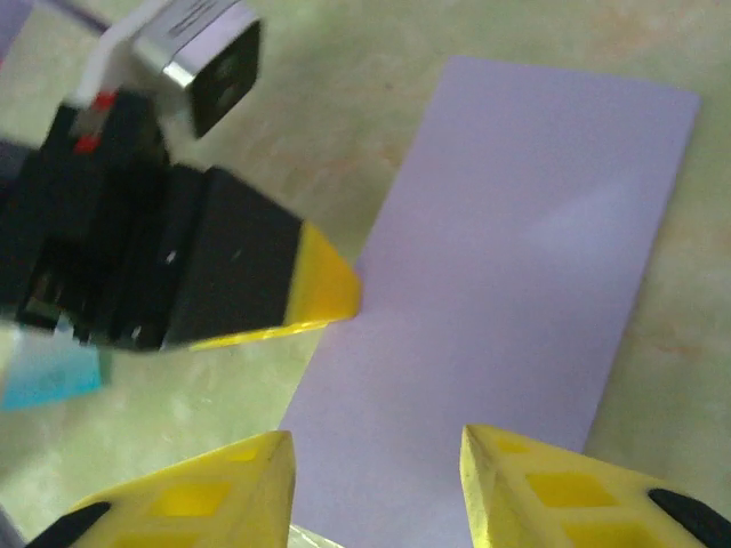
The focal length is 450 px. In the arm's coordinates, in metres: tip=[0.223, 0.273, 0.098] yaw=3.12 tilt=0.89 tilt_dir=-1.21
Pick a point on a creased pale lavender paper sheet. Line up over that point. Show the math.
Creased pale lavender paper sheet: at (506, 254)
Where the gripper would land: (475, 445)
Gap right in the image ≈ 0.021 m
Gap up in the image ≈ 0.073 m
Image right, in the arm's axes = (cos(yaw), sin(yaw)) = (cos(3.12), sin(3.12)) = (-1.000, 0.022)
Image up, in the arm's axes = (-sin(yaw), cos(yaw)) = (-0.022, -1.000)
Move = gap right · image right + gap up · image up = 0.021 · (-1.000, 0.022) + 0.073 · (-0.022, -1.000) = (-0.023, -0.073) m
New position = tip + move = (0.223, 0.273) + (-0.023, -0.073) = (0.200, 0.200) m
Distance to move = √((-0.023)² + (-0.073)²) = 0.077 m
Lined up before the move (within 0.02 m)? 0.077 ≥ 0.02, so no
